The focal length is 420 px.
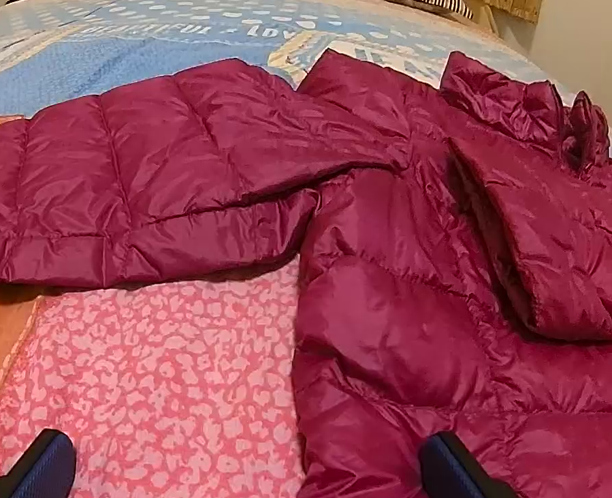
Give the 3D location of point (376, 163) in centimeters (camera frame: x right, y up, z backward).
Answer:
(3.2, 3.9, -18.7)

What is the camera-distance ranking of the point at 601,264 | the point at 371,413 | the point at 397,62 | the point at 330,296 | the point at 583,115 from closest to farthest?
the point at 371,413 → the point at 330,296 → the point at 601,264 → the point at 583,115 → the point at 397,62

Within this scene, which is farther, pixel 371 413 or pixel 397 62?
pixel 397 62

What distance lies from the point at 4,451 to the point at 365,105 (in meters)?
0.246

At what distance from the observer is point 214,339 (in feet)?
0.431

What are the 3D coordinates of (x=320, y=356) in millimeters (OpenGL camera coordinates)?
(4, -31, -119)

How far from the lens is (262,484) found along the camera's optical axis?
0.098 metres

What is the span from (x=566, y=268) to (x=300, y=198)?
0.364ft

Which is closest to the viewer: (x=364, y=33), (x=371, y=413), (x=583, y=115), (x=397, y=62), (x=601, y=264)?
(x=371, y=413)

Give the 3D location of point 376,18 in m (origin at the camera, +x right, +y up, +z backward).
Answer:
(0.155, 0.468, -0.754)

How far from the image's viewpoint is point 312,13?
0.651 meters

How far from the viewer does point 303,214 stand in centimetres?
16.5

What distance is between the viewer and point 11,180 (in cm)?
15.9

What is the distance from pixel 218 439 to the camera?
0.345 feet

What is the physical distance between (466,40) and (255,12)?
1.689ft

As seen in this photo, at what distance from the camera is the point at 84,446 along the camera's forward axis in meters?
0.095

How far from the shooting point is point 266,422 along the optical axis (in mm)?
112

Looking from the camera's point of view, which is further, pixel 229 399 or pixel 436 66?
pixel 436 66

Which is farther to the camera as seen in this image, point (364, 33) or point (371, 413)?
point (364, 33)

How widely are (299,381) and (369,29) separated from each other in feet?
2.108

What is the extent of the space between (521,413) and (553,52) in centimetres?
200.0

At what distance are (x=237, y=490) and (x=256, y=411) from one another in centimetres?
2.5

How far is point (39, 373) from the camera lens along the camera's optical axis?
107 mm
